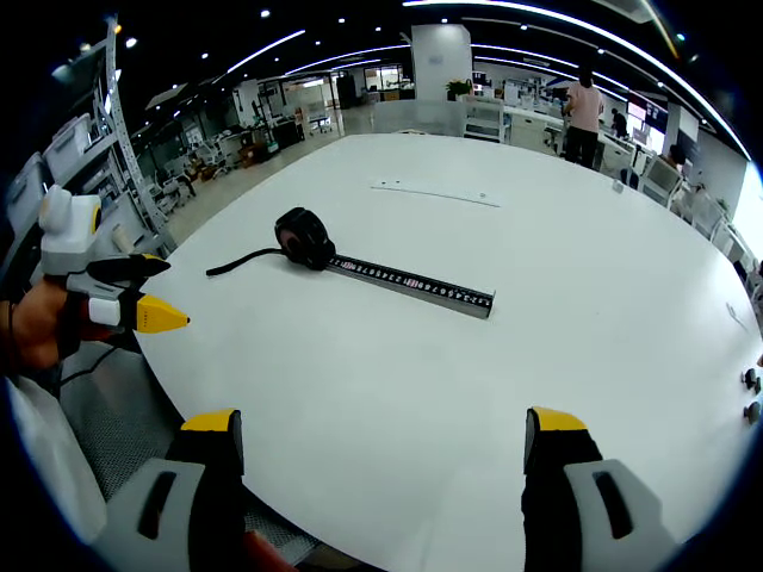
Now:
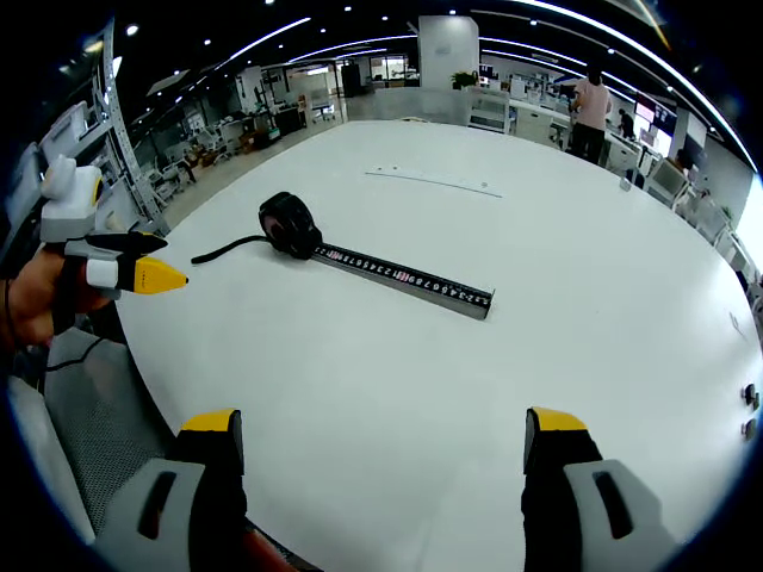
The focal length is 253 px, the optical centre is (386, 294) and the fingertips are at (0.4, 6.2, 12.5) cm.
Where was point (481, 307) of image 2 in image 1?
[484, 308]
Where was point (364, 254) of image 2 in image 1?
[376, 264]
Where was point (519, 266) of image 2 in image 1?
[517, 270]
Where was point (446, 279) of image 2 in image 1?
[451, 284]
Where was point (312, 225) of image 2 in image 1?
[327, 238]
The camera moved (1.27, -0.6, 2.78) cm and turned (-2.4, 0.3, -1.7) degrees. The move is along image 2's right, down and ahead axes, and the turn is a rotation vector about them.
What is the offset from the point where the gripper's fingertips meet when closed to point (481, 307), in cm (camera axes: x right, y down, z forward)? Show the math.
Same point in image 1: (484, 308)
Lens distortion: small
With the camera's turn undone = (484, 308) rotated by (2.4, -0.3, 1.7) degrees = (482, 300)
Disparity in y = 300 - 307 = -7 px, too small to triangulate
Depth: about 24.6 cm
Right of the camera: about 9.8 cm
Down from the camera: about 1.3 cm
Offset = (right, down, depth) - fingertips = (9.8, 1.3, 24.6) - (0.4, 6.2, 12.5) = (9.4, -4.9, 12.1) cm
Between the fingers? no
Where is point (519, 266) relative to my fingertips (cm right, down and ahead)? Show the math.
Same point in image 1: (517, 270)
Lens distortion: small
With the camera's turn undone = (517, 270) rotated by (2.4, -0.3, 1.7) degrees = (517, 263)
Disparity in y = 263 - 266 = -3 px, too small to triangulate
Depth: about 30.3 cm
Right of the camera: about 17.7 cm
Down from the camera: about -3.8 cm
Offset = (right, down, depth) - fingertips = (17.7, -3.8, 30.3) - (0.4, 6.2, 12.5) = (17.3, -10.0, 17.8) cm
Between the fingers? no
